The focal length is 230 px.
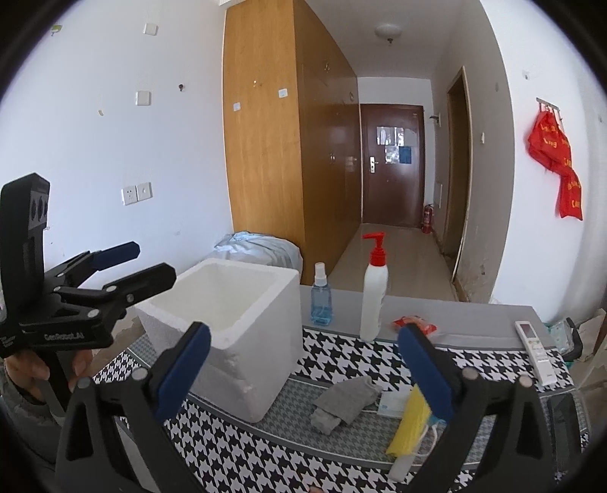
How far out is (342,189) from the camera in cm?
243.2

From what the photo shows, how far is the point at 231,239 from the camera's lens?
5.405 ft

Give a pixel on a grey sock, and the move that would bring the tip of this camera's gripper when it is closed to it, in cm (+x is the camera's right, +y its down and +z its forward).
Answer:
(343, 404), offset (5.1, 15.6, 12.9)

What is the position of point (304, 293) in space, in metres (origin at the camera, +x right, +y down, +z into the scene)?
(0.002, 0.089, 0.577)

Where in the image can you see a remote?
[535, 351]

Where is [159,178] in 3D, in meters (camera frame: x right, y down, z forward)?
(-0.799, -0.442, 1.056)

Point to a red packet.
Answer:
(428,329)

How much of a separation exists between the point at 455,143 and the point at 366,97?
6.022ft

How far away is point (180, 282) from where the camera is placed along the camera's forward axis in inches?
12.65

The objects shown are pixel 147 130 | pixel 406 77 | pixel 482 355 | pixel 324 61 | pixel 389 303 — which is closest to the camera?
pixel 482 355

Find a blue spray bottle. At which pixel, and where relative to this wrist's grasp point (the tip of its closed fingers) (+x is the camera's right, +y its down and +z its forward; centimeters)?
[321,300], offset (3.2, 4.5, 31.7)

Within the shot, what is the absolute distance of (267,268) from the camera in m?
0.349

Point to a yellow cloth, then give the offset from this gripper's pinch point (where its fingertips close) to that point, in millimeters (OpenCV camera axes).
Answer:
(410, 423), offset (123, 156, 69)

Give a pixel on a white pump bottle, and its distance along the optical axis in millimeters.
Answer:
(374, 292), 366 millimeters

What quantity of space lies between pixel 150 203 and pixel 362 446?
1.328 metres

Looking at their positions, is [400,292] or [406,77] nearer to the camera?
[400,292]

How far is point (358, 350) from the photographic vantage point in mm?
389

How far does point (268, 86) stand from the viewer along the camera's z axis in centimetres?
120.3

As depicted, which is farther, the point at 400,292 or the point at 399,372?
the point at 400,292

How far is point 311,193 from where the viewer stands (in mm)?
1592

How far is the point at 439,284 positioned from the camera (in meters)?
1.952

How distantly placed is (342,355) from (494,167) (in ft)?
5.088

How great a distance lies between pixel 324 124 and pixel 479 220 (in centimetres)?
144.8
